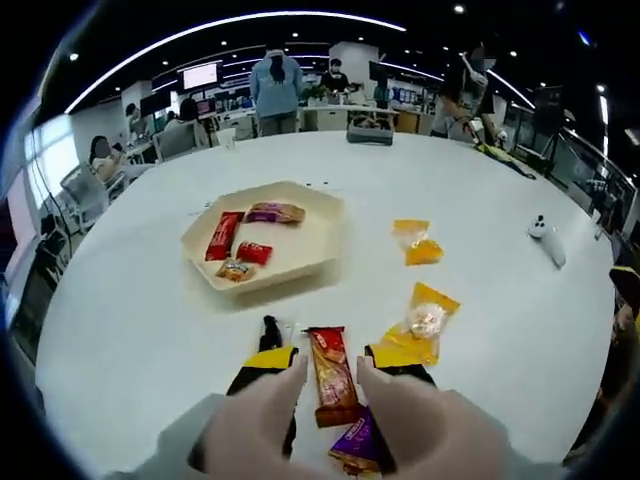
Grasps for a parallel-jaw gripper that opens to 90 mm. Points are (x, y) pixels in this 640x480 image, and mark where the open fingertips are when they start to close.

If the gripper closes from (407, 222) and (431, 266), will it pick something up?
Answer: Yes

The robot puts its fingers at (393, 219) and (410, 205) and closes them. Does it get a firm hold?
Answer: No

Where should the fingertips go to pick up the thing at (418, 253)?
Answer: [[384, 227], [431, 229]]

